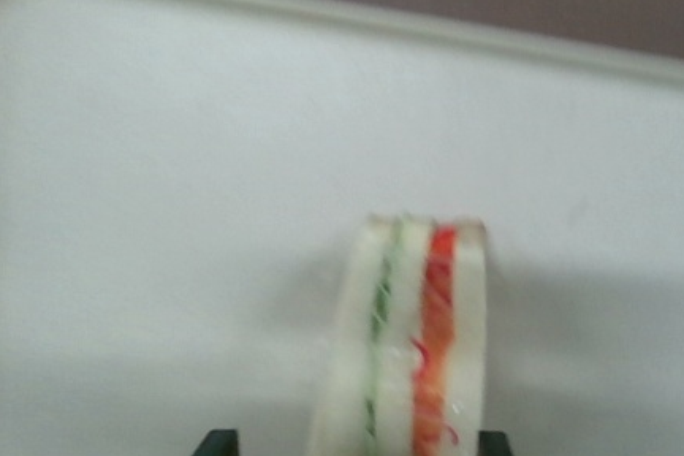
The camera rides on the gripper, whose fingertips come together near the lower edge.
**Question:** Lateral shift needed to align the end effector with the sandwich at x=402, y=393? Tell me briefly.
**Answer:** Maybe 0.4 inches to the right.

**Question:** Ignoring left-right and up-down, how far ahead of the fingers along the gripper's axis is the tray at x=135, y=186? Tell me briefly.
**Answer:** Estimated 3.5 inches.

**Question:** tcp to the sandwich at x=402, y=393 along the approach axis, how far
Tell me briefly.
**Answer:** Approximately 1.2 inches.

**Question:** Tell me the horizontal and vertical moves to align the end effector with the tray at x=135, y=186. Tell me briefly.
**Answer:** 3.7 inches to the left and 2.6 inches up, roughly.

